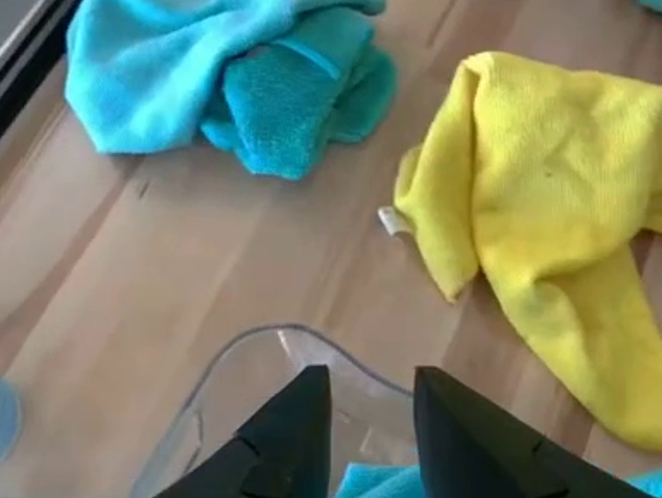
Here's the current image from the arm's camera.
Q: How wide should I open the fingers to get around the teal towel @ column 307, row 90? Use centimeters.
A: My estimate is 6.5 cm.
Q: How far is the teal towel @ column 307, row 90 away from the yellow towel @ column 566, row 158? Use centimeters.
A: Looks like 15.0 cm.
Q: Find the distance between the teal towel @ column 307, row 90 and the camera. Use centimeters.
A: I'd say 31.0 cm.
